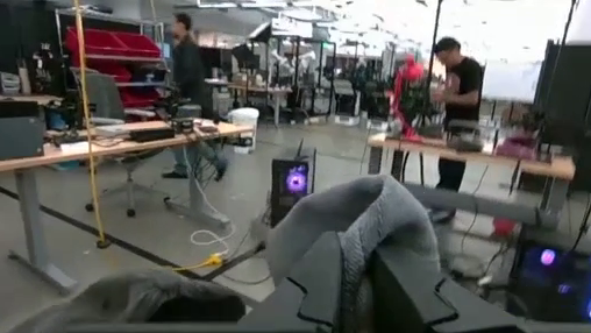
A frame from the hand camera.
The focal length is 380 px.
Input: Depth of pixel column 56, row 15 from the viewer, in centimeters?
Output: 425.1
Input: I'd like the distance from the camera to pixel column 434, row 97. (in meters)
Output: 2.876
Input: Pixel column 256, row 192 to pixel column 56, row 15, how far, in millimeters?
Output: 2966
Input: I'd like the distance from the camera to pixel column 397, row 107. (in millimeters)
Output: 2535
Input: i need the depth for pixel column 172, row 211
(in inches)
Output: 125.5
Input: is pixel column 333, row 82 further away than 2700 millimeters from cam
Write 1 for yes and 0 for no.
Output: 1
